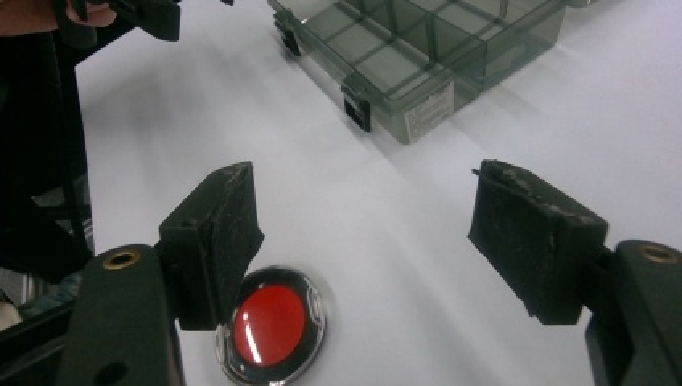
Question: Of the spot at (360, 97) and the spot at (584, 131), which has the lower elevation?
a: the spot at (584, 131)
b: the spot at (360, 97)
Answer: a

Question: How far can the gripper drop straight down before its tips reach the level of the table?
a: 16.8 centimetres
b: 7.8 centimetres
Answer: b

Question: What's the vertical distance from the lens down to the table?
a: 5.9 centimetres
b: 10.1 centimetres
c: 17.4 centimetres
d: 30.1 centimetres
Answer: c

